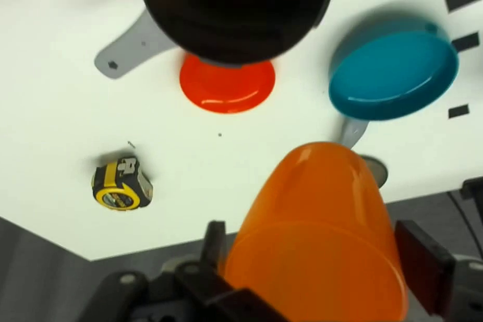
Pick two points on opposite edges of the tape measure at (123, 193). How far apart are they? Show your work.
True span ≈ 7.1 cm
Edges: (110, 163), (131, 210)
Span in the image = sqrt((131 - 110)^2 + (210 - 163)^2) = 51 px
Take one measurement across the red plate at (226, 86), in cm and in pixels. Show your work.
True span ≈ 9.7 cm
Edges: (179, 81), (272, 90)
Span in the image = sqrt((272 - 179)^2 + (90 - 81)^2) = 93 px
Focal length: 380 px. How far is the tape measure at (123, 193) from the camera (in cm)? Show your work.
Depth = focal length * true span / span in the image = 380 * 7.1 / 51 = 52.9 cm
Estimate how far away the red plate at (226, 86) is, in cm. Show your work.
Depth = focal length * true span / span in the image = 380 * 9.7 / 93 = 39.6 cm
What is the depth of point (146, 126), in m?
0.469
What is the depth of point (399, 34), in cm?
31.8
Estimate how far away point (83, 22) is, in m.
0.348
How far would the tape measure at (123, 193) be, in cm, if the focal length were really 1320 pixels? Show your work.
Depth = focal length * true span / span in the image = 1320 * 7.1 / 51 = 183.8 cm
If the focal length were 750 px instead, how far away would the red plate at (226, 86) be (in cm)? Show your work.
Depth = focal length * true span / span in the image = 750 * 9.7 / 93 = 78.2 cm
